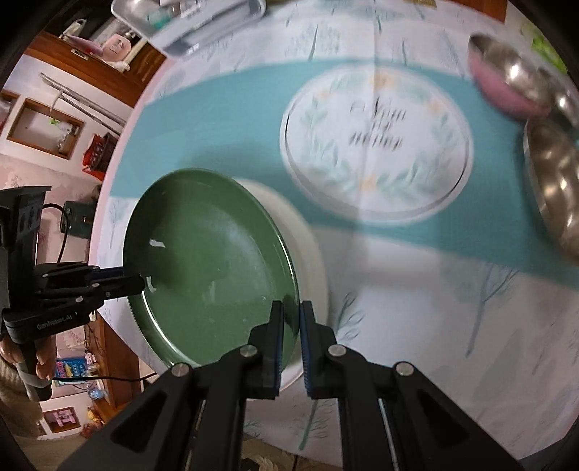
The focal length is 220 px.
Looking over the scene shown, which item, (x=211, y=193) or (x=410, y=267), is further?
(x=410, y=267)

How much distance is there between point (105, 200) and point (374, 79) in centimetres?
54.2

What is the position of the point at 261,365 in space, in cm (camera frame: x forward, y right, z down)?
(7.4, -1.1, 4.3)

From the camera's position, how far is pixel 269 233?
0.128 m

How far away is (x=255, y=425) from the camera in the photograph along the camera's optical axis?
191 mm

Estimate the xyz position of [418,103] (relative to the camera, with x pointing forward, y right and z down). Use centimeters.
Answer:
(16.6, 13.5, -15.3)

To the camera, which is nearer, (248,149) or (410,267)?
(410,267)

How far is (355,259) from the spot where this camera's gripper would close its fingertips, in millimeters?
77

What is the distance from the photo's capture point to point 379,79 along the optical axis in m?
0.182

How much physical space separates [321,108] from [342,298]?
0.193m

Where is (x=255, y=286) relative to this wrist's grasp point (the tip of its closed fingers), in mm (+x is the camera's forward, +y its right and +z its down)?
(9, -23, -13)

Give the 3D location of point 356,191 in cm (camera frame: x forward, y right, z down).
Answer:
(18.3, 5.8, -5.0)

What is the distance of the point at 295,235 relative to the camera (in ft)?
0.587

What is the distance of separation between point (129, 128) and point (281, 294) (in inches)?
21.37

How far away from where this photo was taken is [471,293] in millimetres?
139

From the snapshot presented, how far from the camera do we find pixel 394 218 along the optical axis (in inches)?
6.67

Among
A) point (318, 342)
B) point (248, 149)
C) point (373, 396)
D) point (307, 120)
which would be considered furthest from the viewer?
point (248, 149)

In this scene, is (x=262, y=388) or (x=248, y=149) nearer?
(x=262, y=388)

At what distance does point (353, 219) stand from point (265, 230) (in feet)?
0.283

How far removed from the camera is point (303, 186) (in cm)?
19.9

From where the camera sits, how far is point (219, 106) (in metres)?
0.254

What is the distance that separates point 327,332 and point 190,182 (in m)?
0.131

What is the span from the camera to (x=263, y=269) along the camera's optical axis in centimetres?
13.7

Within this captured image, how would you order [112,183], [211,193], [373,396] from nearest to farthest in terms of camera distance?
[373,396]
[211,193]
[112,183]

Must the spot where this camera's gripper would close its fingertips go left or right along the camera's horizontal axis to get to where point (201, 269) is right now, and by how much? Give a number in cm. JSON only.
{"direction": "left", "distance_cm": 6.5}

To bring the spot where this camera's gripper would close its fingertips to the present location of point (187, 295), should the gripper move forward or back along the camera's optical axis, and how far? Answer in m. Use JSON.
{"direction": "forward", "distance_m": 0.024}

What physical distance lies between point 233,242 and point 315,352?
9.1cm
